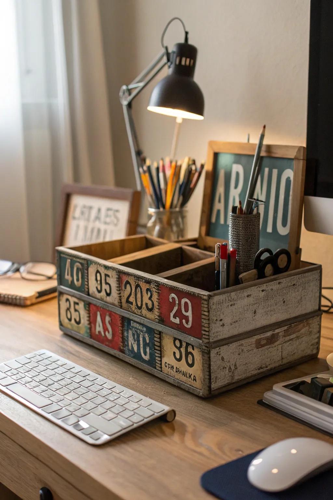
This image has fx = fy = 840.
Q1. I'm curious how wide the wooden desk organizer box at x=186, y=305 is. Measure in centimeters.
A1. 38

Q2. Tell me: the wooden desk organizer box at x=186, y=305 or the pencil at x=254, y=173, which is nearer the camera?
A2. wooden desk organizer box

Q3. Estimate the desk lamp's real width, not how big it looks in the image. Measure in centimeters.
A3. 14

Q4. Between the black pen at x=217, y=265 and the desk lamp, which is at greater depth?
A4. desk lamp

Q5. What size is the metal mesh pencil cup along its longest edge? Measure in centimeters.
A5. 9

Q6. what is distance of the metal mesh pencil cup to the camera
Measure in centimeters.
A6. 127

